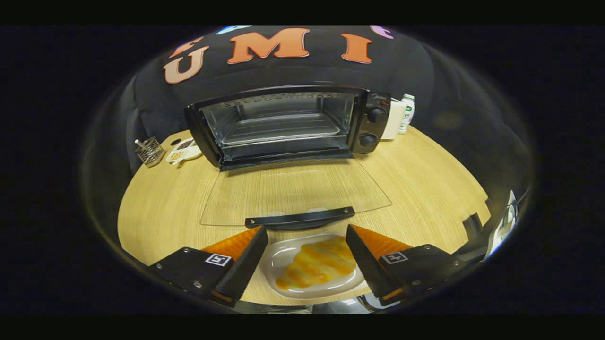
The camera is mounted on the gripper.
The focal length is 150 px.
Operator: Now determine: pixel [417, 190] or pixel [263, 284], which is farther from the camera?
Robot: Pixel [417, 190]
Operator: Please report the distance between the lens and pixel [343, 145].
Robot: About 0.339 m
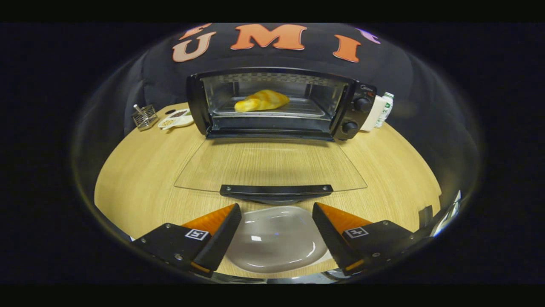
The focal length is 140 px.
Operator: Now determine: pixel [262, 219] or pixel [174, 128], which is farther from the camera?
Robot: Pixel [174, 128]
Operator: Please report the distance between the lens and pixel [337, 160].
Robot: About 0.294 m
